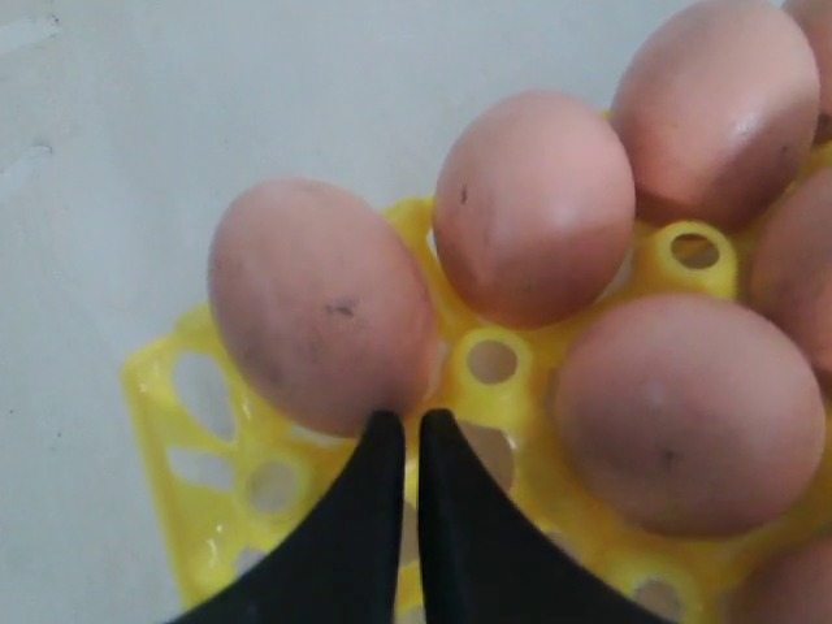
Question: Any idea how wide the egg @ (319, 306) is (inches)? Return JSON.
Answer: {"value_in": 1.6}

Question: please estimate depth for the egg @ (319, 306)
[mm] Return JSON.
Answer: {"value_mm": 113}

